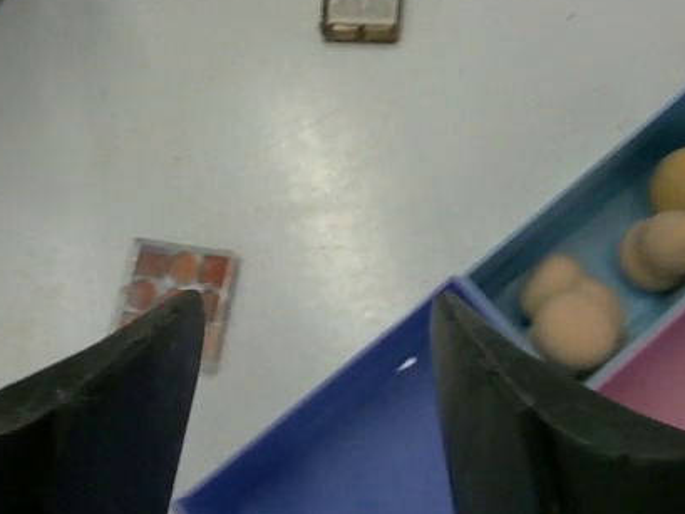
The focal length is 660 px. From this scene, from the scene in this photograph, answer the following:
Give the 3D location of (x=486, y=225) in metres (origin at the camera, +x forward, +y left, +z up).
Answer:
(0.389, -0.085, 0.019)

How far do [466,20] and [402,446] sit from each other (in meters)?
0.27

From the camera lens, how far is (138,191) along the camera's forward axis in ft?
1.38

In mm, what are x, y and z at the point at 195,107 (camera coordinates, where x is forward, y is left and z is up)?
(433, 98, 99)

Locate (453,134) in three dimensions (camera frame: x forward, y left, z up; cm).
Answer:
(40.7, -6.9, 7.6)

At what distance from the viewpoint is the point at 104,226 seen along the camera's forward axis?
418 mm

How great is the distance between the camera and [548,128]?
40.0 cm

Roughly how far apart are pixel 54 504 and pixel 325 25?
39.4 cm

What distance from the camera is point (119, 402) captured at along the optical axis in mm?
97

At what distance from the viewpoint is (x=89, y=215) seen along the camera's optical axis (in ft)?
1.38

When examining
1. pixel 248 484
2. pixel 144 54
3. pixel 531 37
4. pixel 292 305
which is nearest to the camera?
pixel 248 484

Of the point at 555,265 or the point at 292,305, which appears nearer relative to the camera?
the point at 555,265

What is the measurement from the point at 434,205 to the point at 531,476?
331mm

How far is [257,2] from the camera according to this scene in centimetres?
44.9

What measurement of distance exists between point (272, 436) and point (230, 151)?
0.19m

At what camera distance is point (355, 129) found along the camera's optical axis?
0.41m

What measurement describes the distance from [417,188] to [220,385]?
165mm

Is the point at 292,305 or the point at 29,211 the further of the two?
the point at 29,211

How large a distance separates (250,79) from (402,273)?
0.17 metres

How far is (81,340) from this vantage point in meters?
0.40

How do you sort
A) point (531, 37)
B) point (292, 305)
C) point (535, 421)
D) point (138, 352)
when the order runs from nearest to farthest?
point (535, 421) → point (138, 352) → point (292, 305) → point (531, 37)

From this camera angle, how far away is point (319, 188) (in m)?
0.41
